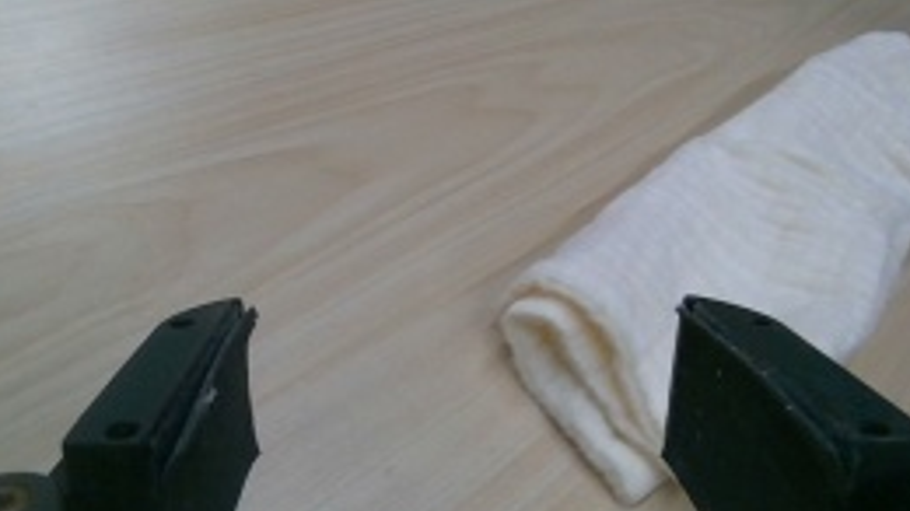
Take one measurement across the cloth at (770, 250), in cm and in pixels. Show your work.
Actual span ≈ 8.9 cm
Edges: (686, 143), (850, 352)
Span in the image = √((850 - 686)² + (352 - 143)²) = 266 px
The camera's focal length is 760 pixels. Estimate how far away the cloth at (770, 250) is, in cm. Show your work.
Distance = focal length · actual span / span in the image = 760 · 8.9 / 266 = 25.4 cm
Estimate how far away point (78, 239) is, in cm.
19.6
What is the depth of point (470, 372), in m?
0.200
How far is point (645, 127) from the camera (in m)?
0.293
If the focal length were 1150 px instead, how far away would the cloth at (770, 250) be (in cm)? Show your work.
Distance = focal length · actual span / span in the image = 1150 · 8.9 / 266 = 38.5 cm
